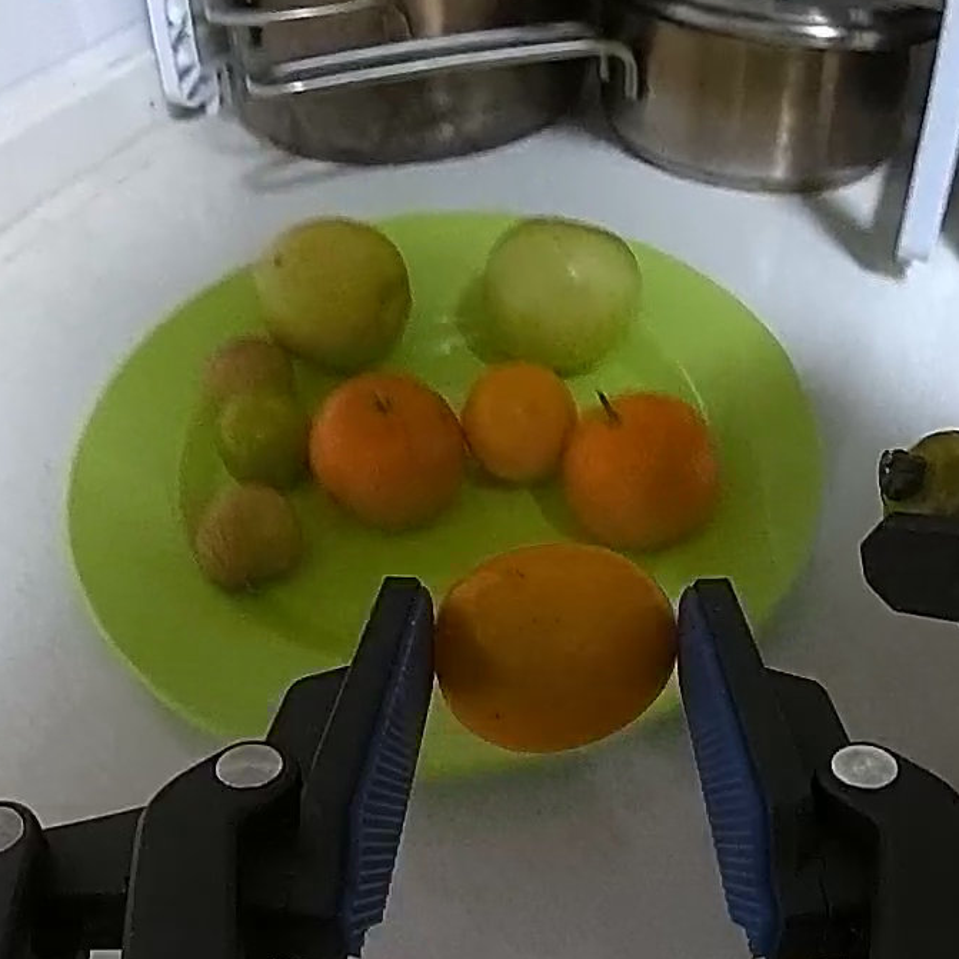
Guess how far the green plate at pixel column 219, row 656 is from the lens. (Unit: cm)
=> 19.4 centimeters
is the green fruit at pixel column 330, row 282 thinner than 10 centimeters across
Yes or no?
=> Yes
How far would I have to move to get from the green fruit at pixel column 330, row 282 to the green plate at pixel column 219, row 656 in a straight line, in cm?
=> 11.9 centimeters
